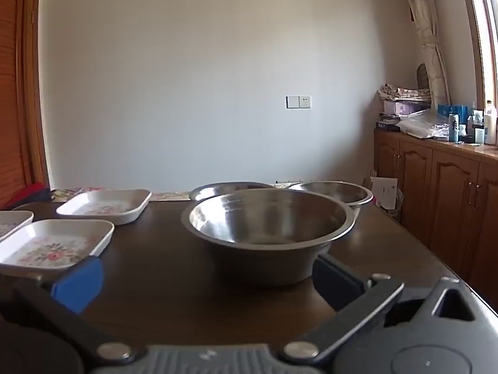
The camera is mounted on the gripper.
1. Is the right half of the image free of the white plastic container at (46, 247)?
Yes
2. To centre the white plastic container at (46, 247) in the frame, would a right or left pan of the camera help?
Left
